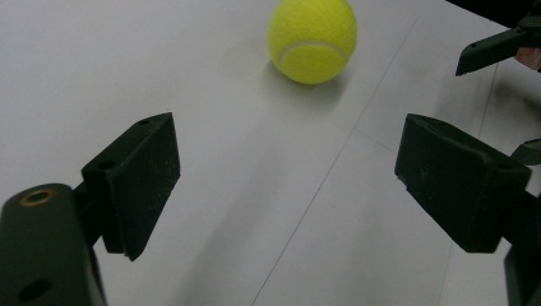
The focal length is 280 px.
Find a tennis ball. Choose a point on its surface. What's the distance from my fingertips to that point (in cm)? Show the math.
Where the fingertips would meet: pixel (282, 141), depth ≈ 10.8 cm
Tennis ball: pixel (313, 27), depth ≈ 17.9 cm
Ahead = object depth − fingertip depth = 17.9 − 10.8 = 7.1 cm
Right of the fingertips ≈ 2.3 cm
Down from the fingertips ≈ -7.7 cm
Straight-line distance = √(ahead² + right² + down²) = √(7.1² + 2.3² + (-7.7)²) = 10.7 cm
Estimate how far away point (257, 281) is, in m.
0.151
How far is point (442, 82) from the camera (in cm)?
25.9
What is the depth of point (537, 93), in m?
0.272
